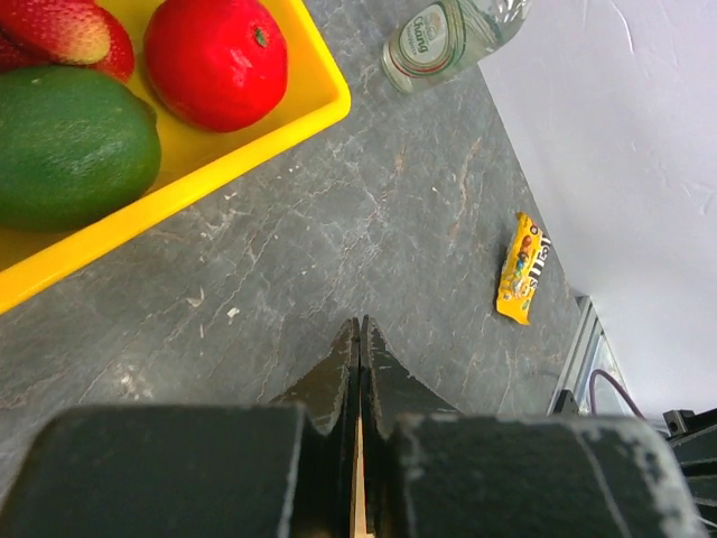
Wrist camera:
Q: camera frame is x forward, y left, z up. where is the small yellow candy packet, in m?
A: 0.521, -0.195, 0.022
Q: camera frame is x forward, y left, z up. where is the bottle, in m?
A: 0.376, -0.075, 0.204
